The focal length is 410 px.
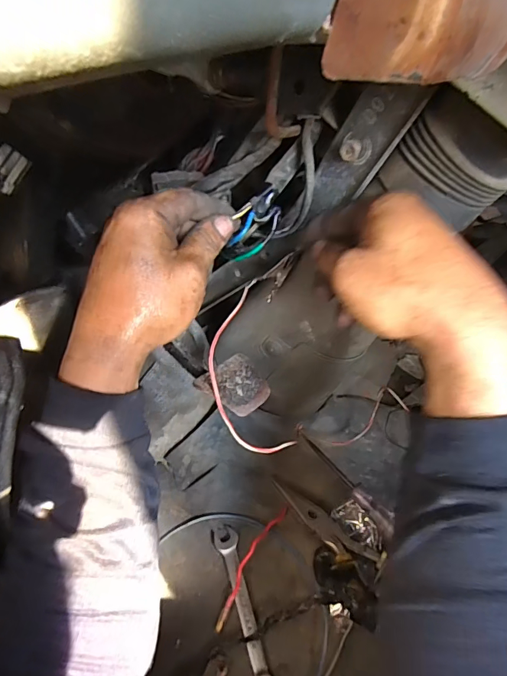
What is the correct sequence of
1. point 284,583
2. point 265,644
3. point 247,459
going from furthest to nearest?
point 247,459, point 284,583, point 265,644

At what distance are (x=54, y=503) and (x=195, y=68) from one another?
0.25 meters

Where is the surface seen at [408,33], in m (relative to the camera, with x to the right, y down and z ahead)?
(0.045, -0.088, 0.120)

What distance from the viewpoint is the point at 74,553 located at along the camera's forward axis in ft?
0.77

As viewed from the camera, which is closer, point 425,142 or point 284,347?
point 425,142

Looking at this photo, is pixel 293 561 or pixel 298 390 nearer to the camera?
pixel 293 561

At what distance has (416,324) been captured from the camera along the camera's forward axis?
21.2cm

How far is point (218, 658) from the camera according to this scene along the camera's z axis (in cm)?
31.6

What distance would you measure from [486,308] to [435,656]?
0.17 m

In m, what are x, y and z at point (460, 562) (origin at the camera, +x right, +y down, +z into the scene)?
(0.098, 0.106, 0.196)

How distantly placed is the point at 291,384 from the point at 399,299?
9.45 inches

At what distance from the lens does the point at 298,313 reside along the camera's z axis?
387 mm

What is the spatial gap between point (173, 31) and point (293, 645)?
0.40 metres

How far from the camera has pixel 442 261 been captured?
20.8cm

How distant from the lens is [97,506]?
243 mm

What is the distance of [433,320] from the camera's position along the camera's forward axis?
20.4cm

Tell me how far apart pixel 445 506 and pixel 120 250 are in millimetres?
222

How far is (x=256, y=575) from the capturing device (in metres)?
0.36

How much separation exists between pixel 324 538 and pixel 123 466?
0.23m

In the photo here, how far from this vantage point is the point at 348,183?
300mm

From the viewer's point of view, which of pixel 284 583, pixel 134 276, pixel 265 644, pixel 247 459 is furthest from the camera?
pixel 247 459

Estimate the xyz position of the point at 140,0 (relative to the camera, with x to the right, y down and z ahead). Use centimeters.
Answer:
(-2.0, -6.0, 7.4)
